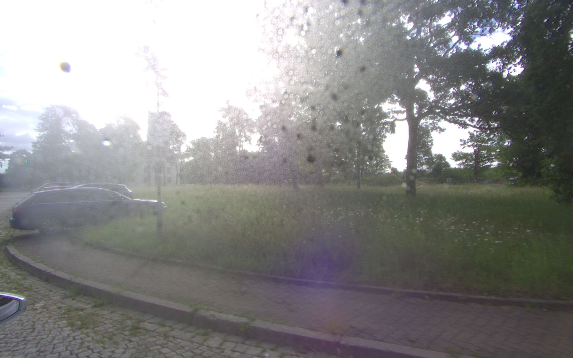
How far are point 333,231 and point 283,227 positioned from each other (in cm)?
97

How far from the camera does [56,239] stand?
26.8 ft

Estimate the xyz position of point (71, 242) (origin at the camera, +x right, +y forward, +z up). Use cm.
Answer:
(-554, 755, -145)

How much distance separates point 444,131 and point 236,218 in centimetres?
2134

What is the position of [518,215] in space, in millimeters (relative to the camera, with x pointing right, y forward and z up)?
(7511, 9513, -963)

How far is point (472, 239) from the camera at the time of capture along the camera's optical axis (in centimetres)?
541

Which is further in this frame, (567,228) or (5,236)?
(5,236)

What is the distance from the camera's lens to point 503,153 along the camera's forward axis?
3492cm

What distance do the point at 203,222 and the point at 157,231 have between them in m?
1.08

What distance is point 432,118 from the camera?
900 inches

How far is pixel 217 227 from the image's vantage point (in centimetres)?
635

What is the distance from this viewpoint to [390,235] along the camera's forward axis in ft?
17.3

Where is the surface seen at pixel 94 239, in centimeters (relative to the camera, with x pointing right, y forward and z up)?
(-485, 740, -133)

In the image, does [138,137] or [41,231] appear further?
[138,137]

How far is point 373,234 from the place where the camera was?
6.00 meters

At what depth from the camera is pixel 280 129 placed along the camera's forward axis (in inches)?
1180

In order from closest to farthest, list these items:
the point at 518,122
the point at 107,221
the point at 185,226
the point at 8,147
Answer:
the point at 185,226 → the point at 107,221 → the point at 518,122 → the point at 8,147

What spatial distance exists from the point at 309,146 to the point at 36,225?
1261 inches

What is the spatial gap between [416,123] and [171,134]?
16.4 m

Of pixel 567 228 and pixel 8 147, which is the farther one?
pixel 8 147

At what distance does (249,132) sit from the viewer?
71.4m

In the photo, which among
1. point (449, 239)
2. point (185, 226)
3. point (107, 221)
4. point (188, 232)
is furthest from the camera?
point (107, 221)

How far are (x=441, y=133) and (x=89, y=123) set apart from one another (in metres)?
64.1
